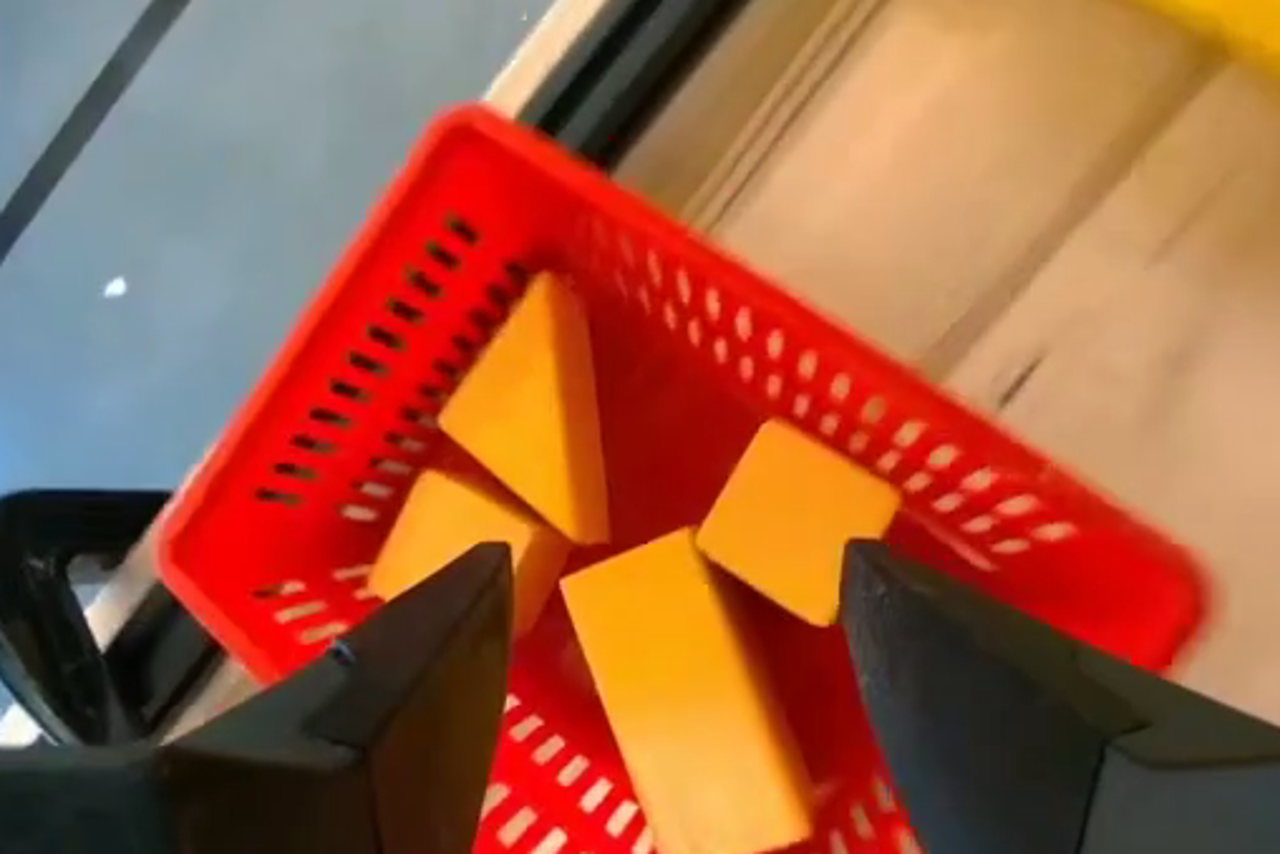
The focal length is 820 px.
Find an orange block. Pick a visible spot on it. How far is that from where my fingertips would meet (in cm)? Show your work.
Where the fingertips would meet: at (688, 582), depth ≈ 11.0 cm
Orange block: at (805, 500), depth ≈ 15.0 cm
Ahead = object depth − fingertip depth = 15.0 − 11.0 = 4.0 cm
Right of the fingertips ≈ 2.5 cm
Down from the fingertips ≈ -0.8 cm
Total distance = √(ahead² + right² + down²) = √(4.0² + 2.5² + (-0.8)²) = 4.8 cm
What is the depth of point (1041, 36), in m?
0.180
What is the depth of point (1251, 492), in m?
0.158
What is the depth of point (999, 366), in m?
0.175
